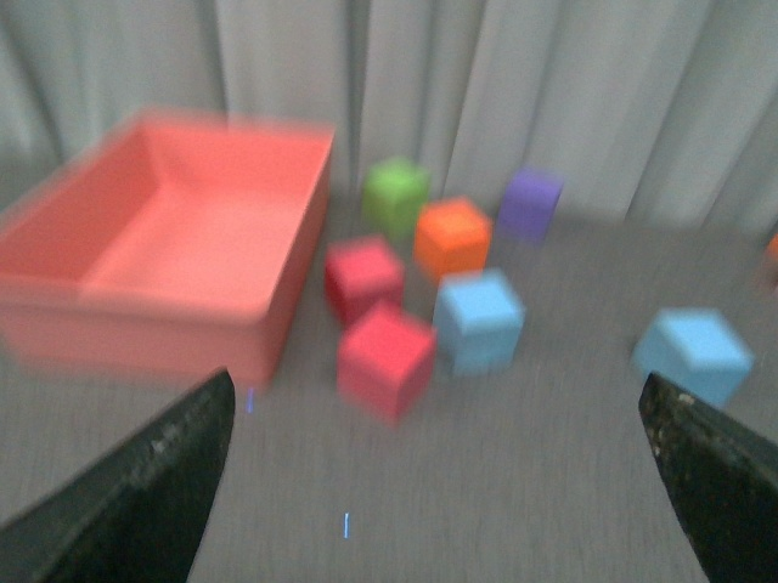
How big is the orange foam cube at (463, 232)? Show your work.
Physical span ≈ 9.3 cm
Edge pixels: (414, 249), (491, 224)
Span in the image = √((491 − 414)² + (249 − 224)²) = 81 px
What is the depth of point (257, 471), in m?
0.359
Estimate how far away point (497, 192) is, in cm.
69.0
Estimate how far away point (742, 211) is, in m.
0.692
